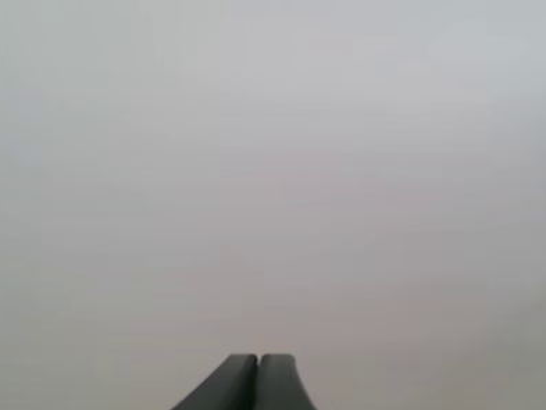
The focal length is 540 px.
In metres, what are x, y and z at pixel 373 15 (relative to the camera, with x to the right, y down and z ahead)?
(0.100, -0.188, 0.544)

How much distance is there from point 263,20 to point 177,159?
161 mm

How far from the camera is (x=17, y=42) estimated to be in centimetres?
54.0

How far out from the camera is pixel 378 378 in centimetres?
56.6

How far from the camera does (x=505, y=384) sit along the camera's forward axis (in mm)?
571

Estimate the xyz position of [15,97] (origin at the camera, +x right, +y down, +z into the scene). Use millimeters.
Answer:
(-245, -102, 543)

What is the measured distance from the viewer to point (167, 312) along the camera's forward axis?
0.555 m

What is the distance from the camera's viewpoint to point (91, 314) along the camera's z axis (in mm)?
551

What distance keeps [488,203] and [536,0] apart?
21.1cm

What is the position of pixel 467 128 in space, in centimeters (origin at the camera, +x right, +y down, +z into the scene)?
(20.4, -8.0, 55.6)

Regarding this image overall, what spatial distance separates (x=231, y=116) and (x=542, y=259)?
0.369 m

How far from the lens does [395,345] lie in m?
0.565

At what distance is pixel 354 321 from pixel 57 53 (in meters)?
0.396

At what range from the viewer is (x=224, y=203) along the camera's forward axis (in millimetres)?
554

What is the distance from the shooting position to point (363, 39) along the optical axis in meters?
0.547

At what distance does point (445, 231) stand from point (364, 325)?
5.23 inches

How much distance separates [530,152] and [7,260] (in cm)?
54.7

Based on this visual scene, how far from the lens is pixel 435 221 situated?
22.17 inches
